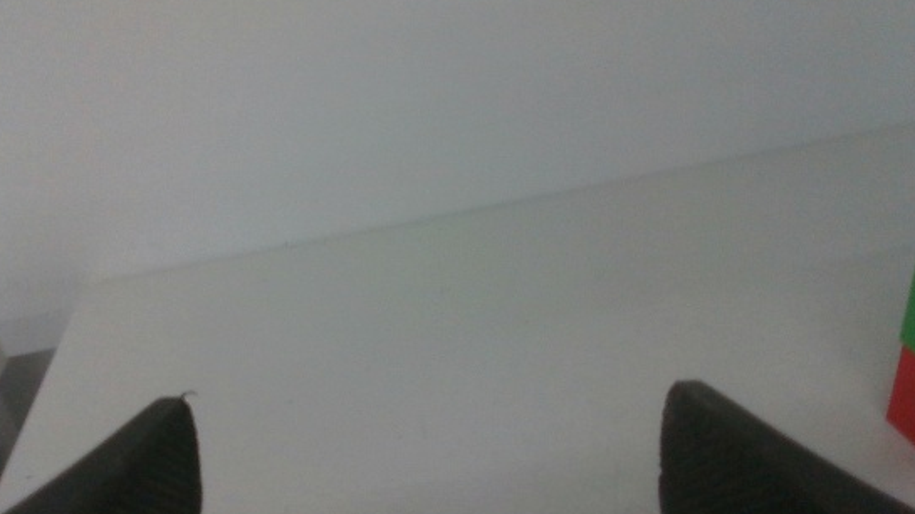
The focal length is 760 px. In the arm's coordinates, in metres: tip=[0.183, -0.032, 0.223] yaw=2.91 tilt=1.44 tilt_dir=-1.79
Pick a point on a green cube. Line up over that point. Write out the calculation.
Green cube: at (914, 340)
Spot straight below the gripper: below the image
Error right in the image ≈ 0.211 m
Error up in the image ≈ 0.189 m
Image right, in the arm's axes = (cos(yaw), sin(yaw)) = (cos(2.91), sin(2.91)) = (-0.973, 0.230)
Image up, in the arm's axes = (-sin(yaw), cos(yaw)) = (-0.230, -0.973)
Move = error right × image right + error up × image up = 0.211 × (-0.973, 0.230) + 0.189 × (-0.230, -0.973) = (-0.249, -0.135) m
New position = tip + move = (0.183, -0.032) + (-0.249, -0.135) = (-0.066, -0.167) m
Length of the move = √((-0.249)² + (-0.135)²) = 0.283 m
Lined up already (within 0.02 m)? 0.283 ≥ 0.02, so no
